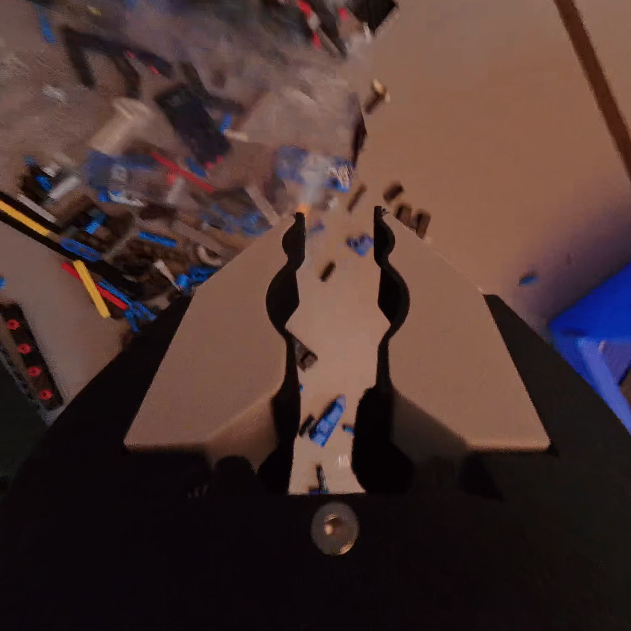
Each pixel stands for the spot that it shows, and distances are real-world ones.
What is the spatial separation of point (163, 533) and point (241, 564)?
1.1cm

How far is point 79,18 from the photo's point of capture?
0.240 m

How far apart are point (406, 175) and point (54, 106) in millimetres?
248

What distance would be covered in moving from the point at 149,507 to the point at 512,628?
4.6 cm

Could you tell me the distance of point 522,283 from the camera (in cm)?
32.9

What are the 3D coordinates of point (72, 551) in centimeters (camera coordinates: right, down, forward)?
(-3.0, 2.9, 5.8)

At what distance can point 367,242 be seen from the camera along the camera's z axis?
0.296m

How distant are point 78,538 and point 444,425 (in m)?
0.054

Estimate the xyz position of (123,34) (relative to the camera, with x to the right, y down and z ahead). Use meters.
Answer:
(-0.127, -0.190, 0.246)

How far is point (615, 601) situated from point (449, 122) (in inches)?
12.77

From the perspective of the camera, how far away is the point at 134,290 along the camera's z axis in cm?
27.3

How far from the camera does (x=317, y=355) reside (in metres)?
0.310

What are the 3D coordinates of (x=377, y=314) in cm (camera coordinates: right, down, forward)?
(5.2, -0.5, 31.3)

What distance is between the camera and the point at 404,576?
50 millimetres

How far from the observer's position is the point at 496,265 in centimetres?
32.4

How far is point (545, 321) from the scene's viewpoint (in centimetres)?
34.2

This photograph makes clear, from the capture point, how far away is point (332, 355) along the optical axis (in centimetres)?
31.2
